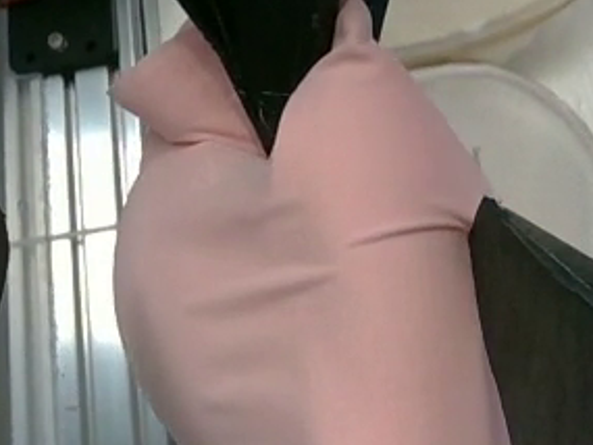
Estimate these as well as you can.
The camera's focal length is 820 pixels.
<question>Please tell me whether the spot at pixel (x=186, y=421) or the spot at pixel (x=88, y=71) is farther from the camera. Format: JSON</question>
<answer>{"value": "spot at pixel (x=88, y=71)"}</answer>
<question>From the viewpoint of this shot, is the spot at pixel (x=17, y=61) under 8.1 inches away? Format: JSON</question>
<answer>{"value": false}</answer>
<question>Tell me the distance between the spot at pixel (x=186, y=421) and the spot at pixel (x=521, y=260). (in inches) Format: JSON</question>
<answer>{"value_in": 3}</answer>
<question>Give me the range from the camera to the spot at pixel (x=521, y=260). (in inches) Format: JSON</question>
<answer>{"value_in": 5}</answer>
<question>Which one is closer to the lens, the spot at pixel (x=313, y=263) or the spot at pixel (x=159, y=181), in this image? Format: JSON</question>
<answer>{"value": "spot at pixel (x=313, y=263)"}</answer>
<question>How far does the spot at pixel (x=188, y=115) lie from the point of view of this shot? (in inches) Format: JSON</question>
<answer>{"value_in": 7}</answer>
